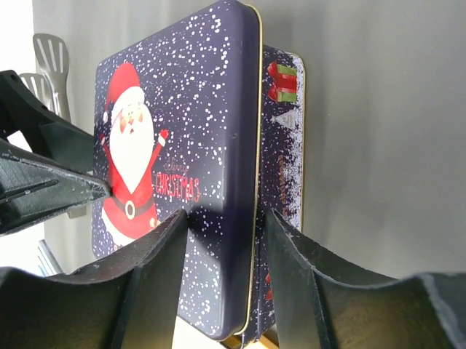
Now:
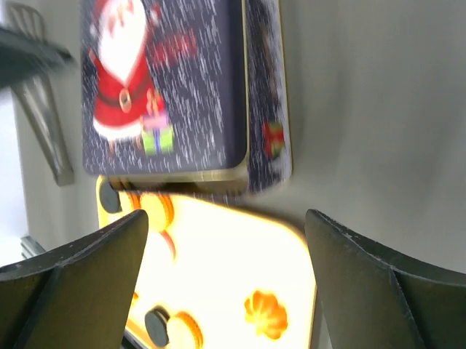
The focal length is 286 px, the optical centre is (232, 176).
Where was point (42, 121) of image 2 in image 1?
hidden
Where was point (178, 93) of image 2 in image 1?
hidden
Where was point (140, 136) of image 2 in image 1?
hidden
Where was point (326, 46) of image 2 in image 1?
[357, 201]
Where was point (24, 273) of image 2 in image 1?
on the gripper
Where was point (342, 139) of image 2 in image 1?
hidden
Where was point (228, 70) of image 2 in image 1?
[232, 244]
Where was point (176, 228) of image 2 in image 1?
hidden
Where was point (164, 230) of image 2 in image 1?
hidden
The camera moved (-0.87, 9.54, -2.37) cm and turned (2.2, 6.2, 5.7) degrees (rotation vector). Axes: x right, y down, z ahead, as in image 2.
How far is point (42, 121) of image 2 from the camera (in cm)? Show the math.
Match in image 1: hidden, so can't triangulate
Estimated depth ≈ 45.2 cm
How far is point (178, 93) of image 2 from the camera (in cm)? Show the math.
Match in image 1: hidden, so can't triangulate
Estimated depth ≈ 17.5 cm
